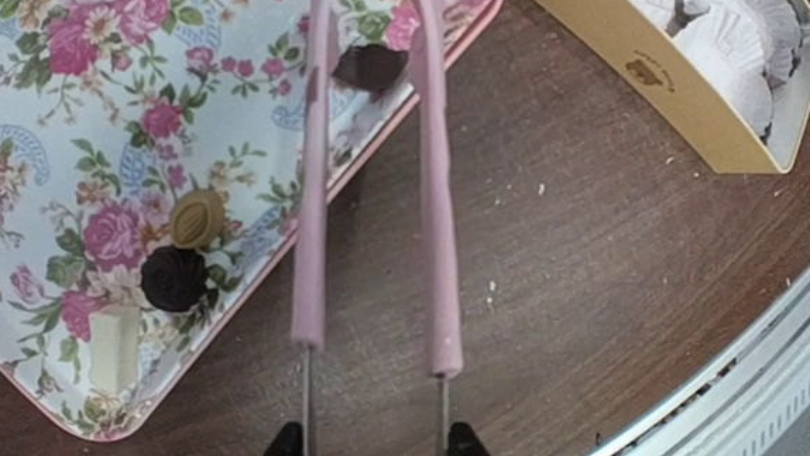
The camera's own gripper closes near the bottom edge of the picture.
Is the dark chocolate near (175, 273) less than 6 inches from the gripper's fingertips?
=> Yes
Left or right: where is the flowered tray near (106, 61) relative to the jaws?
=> left
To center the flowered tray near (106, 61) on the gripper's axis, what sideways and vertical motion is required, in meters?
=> left 0.117; up 0.067
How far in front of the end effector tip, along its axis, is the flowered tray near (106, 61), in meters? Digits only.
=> 0.124
